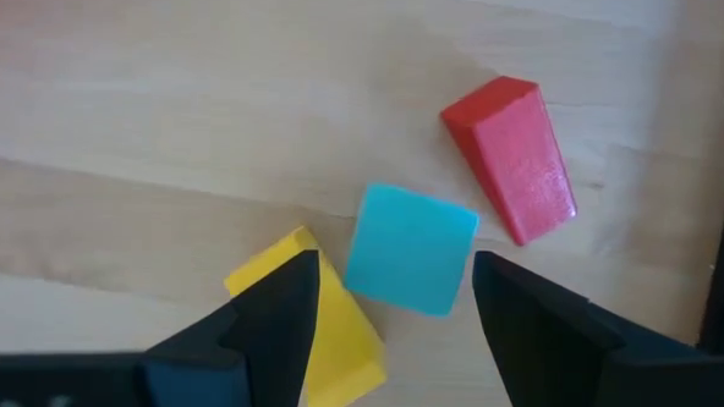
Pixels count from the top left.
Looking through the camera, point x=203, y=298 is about 0.161 meters away.
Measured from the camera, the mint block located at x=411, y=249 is 0.123 meters away.
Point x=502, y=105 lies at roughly 0.136 meters from the camera.
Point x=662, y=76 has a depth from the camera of 0.156 meters.
